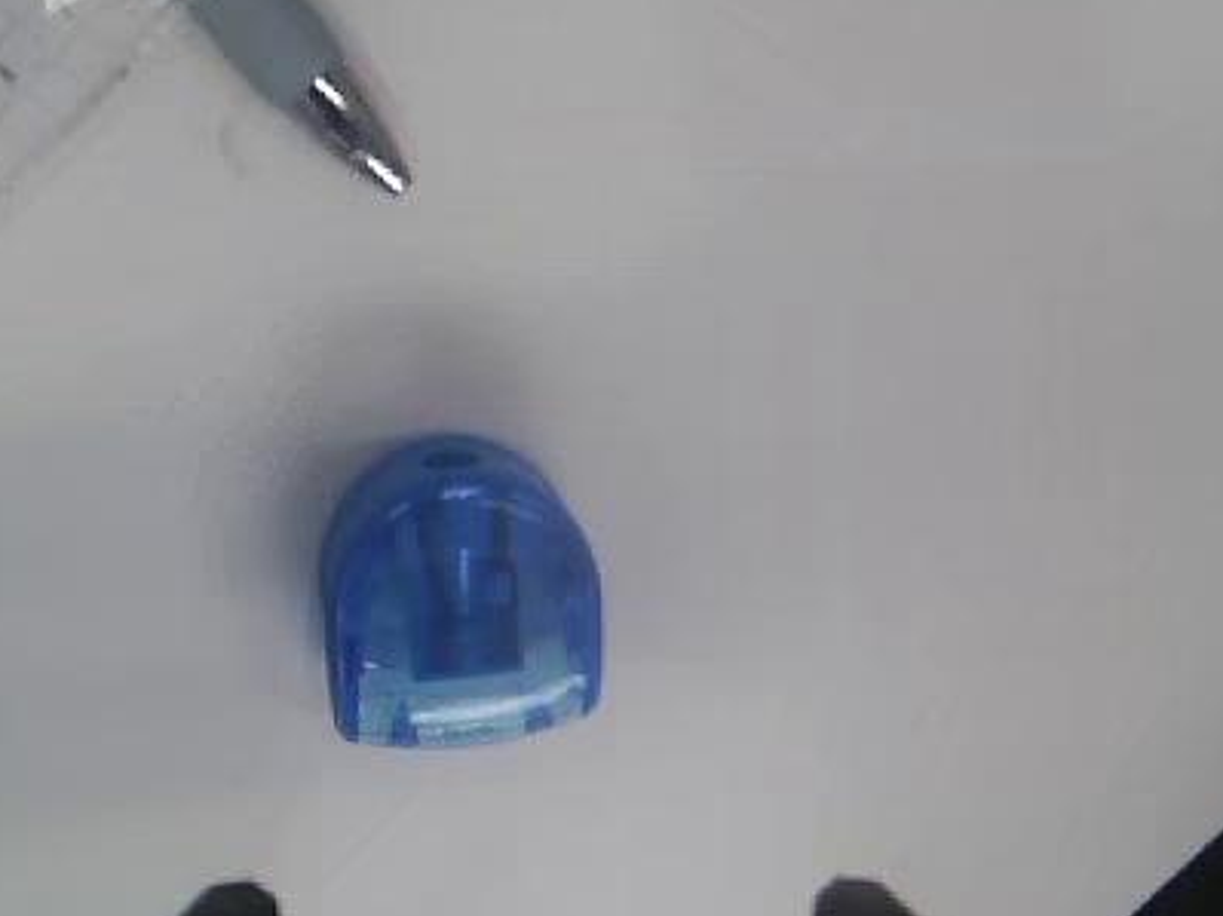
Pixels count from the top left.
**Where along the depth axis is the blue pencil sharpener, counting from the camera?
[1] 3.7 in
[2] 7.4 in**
2

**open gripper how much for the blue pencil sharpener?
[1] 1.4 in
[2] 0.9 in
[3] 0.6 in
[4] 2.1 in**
1

